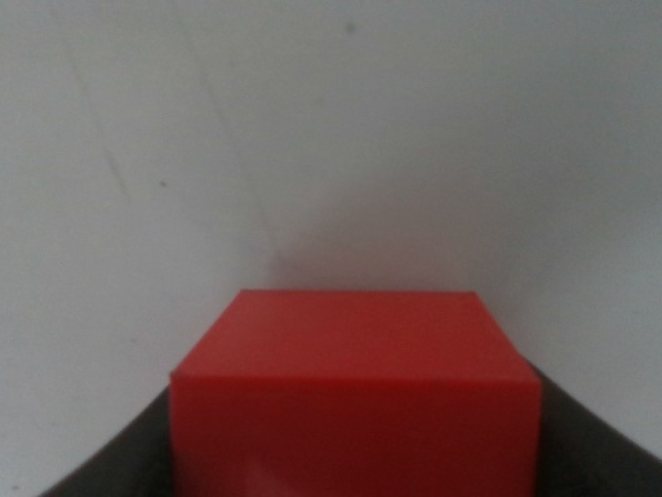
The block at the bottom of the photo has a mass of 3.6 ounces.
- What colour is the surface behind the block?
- Greyish white
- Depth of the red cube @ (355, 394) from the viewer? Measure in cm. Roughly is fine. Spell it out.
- nine centimetres
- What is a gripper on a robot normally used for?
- Grasping and holding objects
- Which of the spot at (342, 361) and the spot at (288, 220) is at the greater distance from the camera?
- the spot at (288, 220)
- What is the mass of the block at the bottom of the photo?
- The block has a mass of 3.6 ounces.
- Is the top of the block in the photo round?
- No, it has straight edges.
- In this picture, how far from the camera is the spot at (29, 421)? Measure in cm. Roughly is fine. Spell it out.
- fifteen centimetres
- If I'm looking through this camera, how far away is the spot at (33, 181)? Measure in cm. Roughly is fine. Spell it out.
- fourteen centimetres
